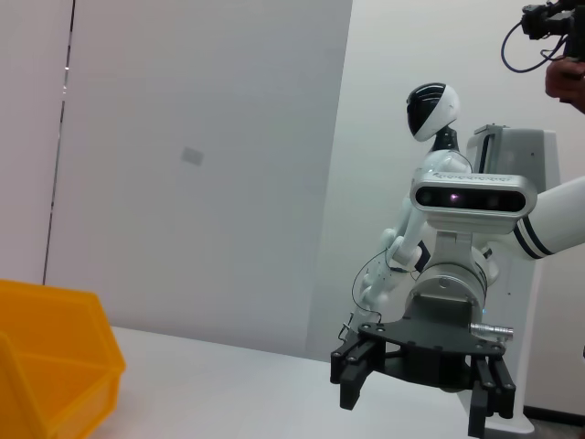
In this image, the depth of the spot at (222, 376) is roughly 65.3 centimetres.
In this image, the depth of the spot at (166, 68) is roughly 80.0 centimetres.
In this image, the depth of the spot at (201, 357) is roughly 71.2 centimetres.
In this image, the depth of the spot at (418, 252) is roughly 184.9 centimetres.
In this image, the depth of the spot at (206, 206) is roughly 81.3 centimetres.
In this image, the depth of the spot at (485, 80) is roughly 248.6 centimetres.
